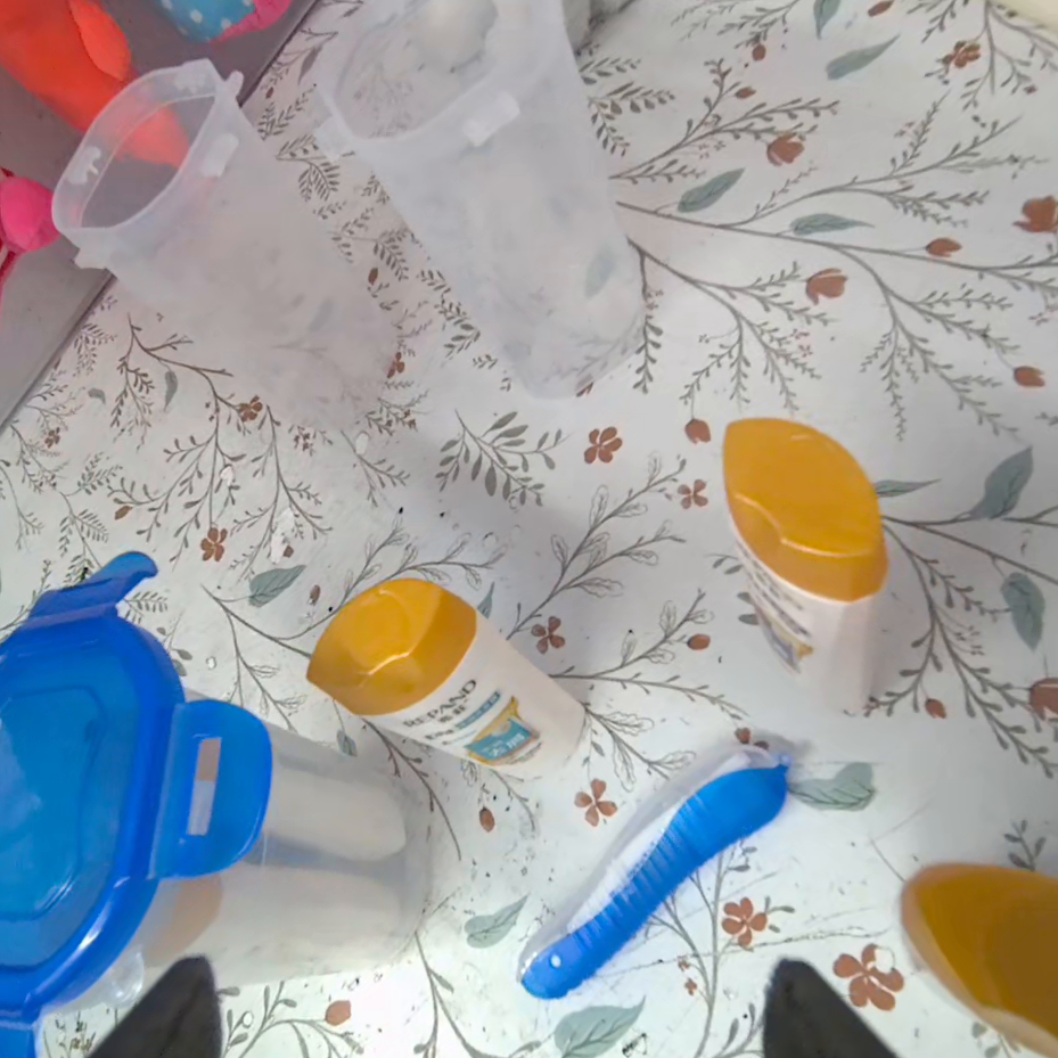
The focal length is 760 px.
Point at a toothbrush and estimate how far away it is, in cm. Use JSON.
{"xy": [731, 794], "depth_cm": 23.8}
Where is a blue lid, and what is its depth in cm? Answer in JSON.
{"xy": [79, 789], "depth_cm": 17.0}
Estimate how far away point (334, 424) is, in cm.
38.7
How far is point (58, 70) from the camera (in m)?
0.465
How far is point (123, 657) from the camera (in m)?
0.181
